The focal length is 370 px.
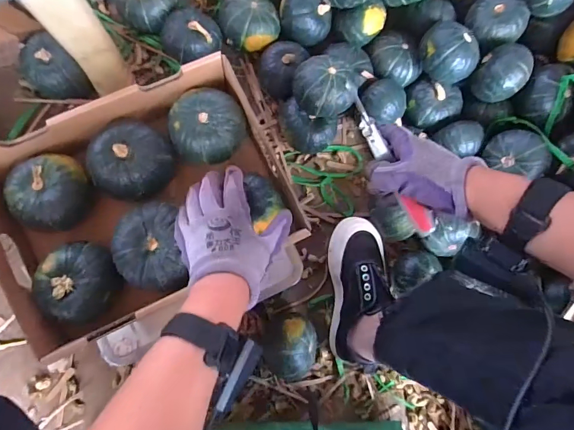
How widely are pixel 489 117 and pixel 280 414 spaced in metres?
0.592

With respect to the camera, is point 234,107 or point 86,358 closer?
point 234,107

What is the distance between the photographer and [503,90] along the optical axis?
554 mm

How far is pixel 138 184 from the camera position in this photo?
0.459m

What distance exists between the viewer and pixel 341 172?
637 mm

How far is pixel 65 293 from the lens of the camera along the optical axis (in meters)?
0.430

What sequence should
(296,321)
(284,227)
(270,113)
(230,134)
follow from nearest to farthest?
(284,227)
(230,134)
(296,321)
(270,113)

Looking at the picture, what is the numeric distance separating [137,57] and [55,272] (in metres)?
0.383

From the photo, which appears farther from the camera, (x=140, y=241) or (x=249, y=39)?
(x=249, y=39)

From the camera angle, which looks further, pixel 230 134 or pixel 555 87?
pixel 555 87

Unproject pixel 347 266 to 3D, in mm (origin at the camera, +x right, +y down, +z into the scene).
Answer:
(93, 80, 569)

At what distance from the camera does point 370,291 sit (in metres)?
0.539

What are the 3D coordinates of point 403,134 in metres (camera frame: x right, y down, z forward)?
(0.128, -0.089, 0.404)

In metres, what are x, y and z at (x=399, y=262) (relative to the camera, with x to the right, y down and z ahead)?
(0.188, 0.078, 0.614)

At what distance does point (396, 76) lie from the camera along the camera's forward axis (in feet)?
1.994

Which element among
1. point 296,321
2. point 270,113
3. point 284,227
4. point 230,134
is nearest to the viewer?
point 284,227

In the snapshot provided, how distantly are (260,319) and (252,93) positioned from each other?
0.381 meters

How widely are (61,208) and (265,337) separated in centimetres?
34.4

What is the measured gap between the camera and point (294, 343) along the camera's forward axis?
531 millimetres

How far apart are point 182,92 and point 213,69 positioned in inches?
1.97

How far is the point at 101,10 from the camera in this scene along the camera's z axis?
62.6 cm

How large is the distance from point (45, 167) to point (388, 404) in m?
0.619

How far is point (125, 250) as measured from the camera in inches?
17.18
